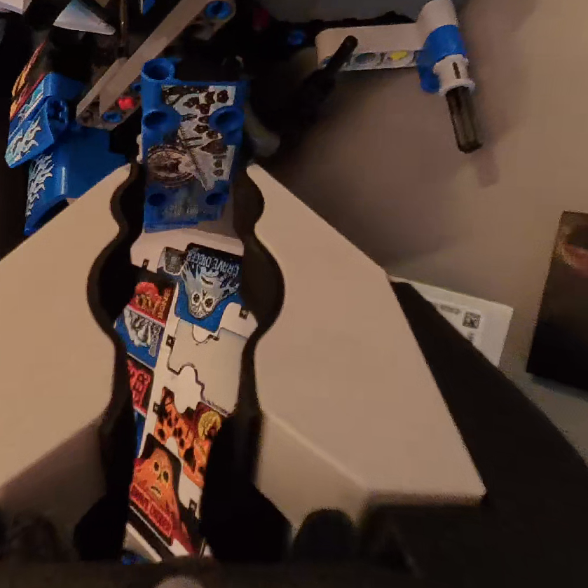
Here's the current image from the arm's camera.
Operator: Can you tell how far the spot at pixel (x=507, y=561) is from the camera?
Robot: 0.066 meters
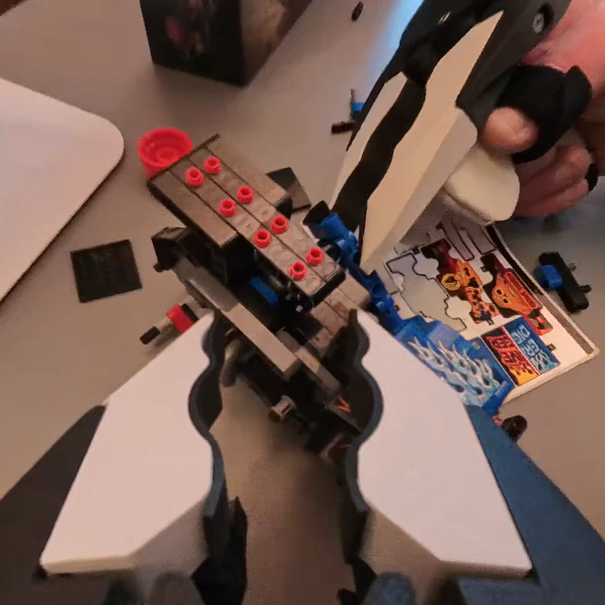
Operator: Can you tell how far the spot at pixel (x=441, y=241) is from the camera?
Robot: 0.258 meters
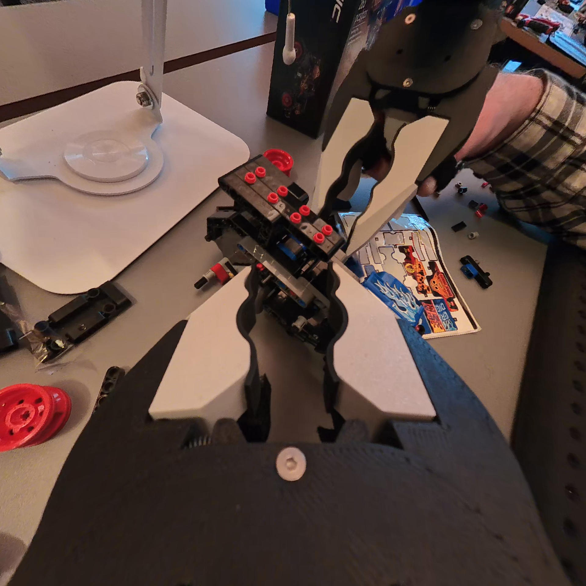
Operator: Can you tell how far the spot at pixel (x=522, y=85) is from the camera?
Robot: 0.204 meters
